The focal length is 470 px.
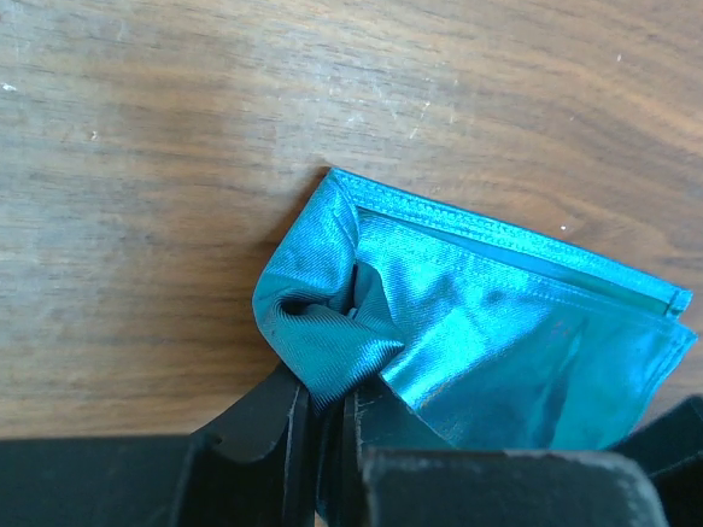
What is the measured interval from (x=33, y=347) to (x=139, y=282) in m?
0.033

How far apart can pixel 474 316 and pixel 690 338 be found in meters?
0.121

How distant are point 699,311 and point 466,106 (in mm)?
159

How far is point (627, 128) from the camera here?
163 millimetres

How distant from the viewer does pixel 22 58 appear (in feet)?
0.346

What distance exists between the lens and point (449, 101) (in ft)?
0.459

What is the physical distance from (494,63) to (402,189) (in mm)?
47

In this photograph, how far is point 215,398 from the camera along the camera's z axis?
148 millimetres

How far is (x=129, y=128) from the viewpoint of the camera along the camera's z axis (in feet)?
0.382

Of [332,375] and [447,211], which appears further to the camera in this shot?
[447,211]

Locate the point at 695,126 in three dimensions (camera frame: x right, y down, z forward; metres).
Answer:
(0.129, -0.052, 0.173)

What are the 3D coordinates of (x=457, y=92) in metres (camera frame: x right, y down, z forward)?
(0.032, -0.051, 0.140)

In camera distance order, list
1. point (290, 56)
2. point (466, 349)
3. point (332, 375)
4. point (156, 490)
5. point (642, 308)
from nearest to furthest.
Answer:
point (156, 490) → point (332, 375) → point (290, 56) → point (466, 349) → point (642, 308)

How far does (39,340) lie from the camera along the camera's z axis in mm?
126

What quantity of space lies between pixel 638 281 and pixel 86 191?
19.8cm

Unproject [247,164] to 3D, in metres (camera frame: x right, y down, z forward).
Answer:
(-0.028, -0.027, 0.128)

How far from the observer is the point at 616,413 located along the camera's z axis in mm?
211

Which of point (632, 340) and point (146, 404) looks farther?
point (632, 340)

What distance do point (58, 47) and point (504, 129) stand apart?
0.401 ft

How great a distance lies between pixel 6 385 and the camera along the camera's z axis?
0.417 feet

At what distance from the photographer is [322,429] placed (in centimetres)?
9.6

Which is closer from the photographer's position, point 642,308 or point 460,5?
point 460,5

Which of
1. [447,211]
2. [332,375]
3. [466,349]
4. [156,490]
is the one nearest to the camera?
[156,490]
